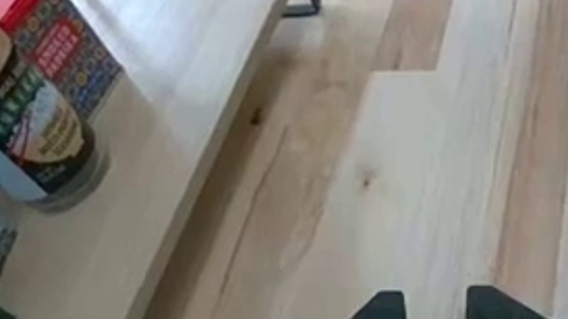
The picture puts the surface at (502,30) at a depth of 41.8 centimetres.
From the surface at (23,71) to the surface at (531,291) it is 27.0 centimetres.
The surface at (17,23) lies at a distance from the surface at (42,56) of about 2.4 centimetres.
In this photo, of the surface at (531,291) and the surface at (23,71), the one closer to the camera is the surface at (531,291).
